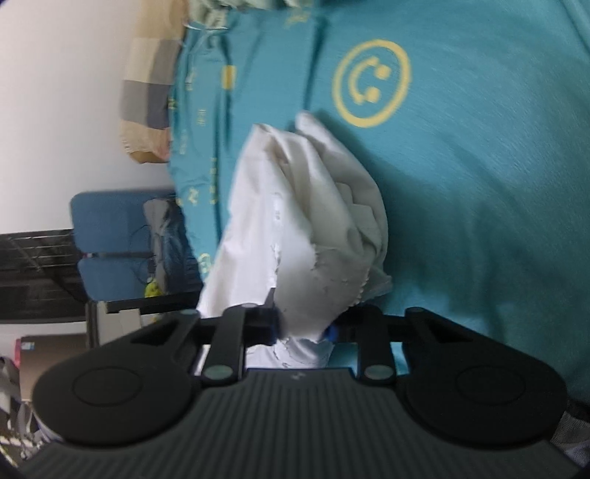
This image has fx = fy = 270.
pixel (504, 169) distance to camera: 0.106 metres
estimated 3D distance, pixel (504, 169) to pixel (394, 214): 0.076 metres
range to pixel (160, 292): 1.153 metres
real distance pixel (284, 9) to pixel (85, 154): 1.224 metres
